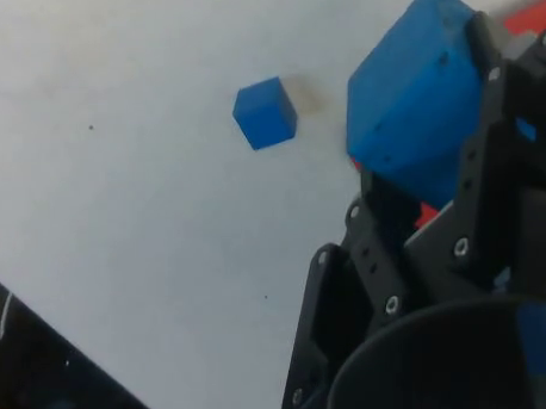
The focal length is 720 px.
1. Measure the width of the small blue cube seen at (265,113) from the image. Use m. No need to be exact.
It's about 0.03 meters across.
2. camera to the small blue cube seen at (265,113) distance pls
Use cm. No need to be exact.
Looks like 43 centimeters.
